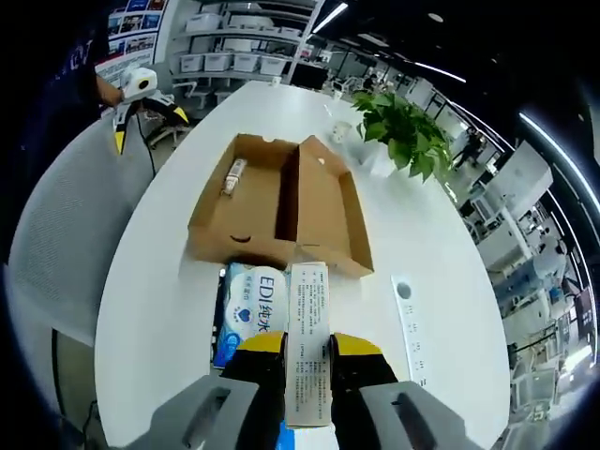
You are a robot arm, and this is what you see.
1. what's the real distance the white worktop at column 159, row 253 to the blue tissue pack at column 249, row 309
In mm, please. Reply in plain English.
A string stretched from the white worktop at column 159, row 253 to the blue tissue pack at column 249, row 309 would measure 208 mm.
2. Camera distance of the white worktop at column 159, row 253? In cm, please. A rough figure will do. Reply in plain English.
From the viewpoint of this photo, the white worktop at column 159, row 253 is 27 cm away.
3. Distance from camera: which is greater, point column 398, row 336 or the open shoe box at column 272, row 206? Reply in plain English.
As for point column 398, row 336 and the open shoe box at column 272, row 206, the farther away is the open shoe box at column 272, row 206.
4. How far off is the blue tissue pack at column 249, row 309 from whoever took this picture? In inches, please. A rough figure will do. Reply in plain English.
The z-distance from the camera to the blue tissue pack at column 249, row 309 is 9 in.
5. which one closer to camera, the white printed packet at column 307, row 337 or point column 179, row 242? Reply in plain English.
Between the white printed packet at column 307, row 337 and point column 179, row 242, the one that comes first in depth is the white printed packet at column 307, row 337.
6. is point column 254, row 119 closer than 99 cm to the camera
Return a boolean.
true
